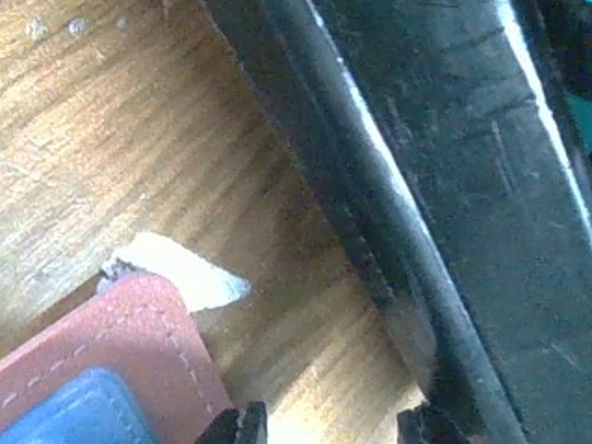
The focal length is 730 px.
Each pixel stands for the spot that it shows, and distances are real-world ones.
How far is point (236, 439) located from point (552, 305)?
0.127 ft

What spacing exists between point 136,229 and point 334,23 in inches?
1.69

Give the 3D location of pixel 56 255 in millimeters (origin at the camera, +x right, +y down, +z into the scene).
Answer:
(-28, 4, 86)

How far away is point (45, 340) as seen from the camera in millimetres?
85

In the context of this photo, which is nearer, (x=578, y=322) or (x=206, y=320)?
(x=578, y=322)

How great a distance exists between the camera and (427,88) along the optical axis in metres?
0.064

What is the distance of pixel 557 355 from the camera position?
80 mm

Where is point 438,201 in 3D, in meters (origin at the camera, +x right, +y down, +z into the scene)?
(0.014, -0.002, 0.070)

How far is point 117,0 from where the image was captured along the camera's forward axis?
0.089 meters

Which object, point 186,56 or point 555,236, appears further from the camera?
point 186,56

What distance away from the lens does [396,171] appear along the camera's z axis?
68 millimetres

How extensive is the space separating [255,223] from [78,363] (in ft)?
0.101

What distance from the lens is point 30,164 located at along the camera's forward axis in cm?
8.3

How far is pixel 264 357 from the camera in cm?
10.7

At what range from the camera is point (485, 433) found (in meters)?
0.088

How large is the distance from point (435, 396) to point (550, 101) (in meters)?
0.042

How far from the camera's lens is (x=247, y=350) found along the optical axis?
0.344 ft

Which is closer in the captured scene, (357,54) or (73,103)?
(357,54)

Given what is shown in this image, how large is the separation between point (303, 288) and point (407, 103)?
2.05 inches

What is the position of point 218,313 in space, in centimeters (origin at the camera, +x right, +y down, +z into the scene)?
(-1.1, 1.2, 10.1)
